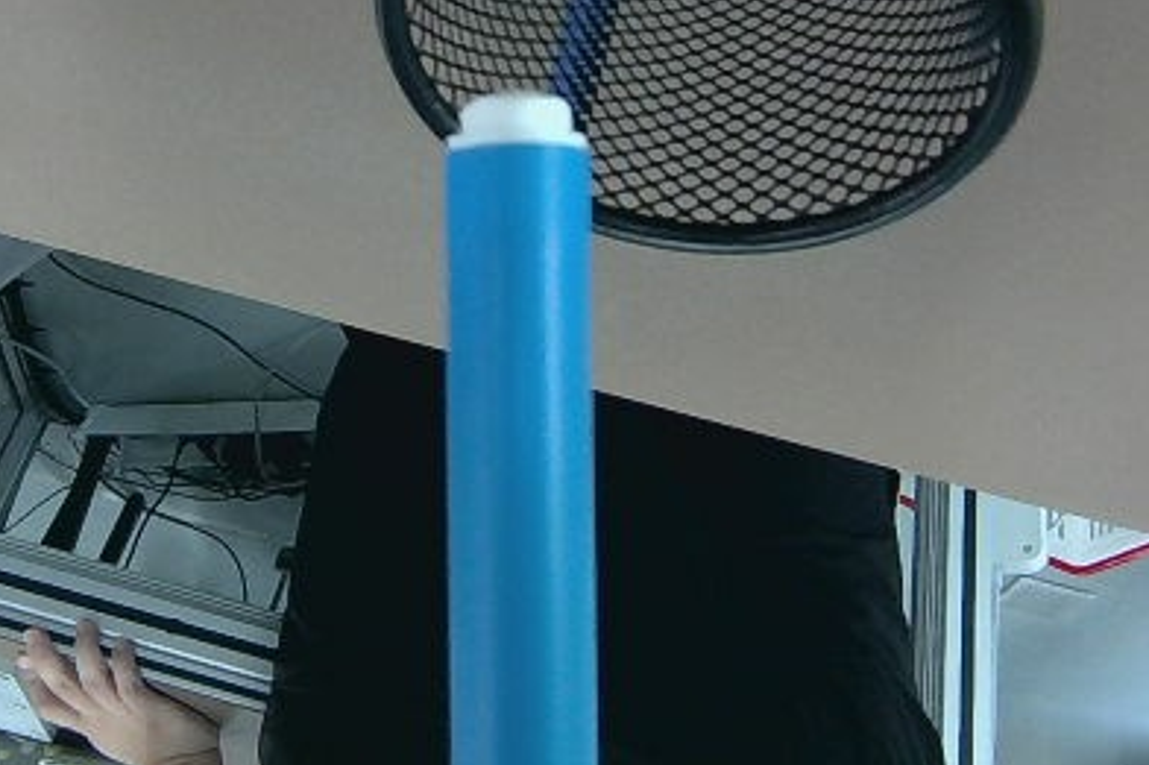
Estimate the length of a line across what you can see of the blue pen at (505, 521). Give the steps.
Physical size ≈ 1.3 cm
Opposite edges: (448, 522), (594, 521)
Size in pixels = √((594 - 448)² + (522 - 521)²) = 146 px
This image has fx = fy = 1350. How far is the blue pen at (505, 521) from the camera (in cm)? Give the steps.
Distance = focal length · physical size / size in pixels = 1350 · 1.3 / 146 = 12.0 cm
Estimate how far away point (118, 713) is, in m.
0.999
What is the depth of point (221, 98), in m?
0.387
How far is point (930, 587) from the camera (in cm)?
108.8
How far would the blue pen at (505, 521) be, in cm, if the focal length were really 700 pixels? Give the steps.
Distance = focal length · physical size / size in pixels = 700 · 1.3 / 146 = 6.2 cm
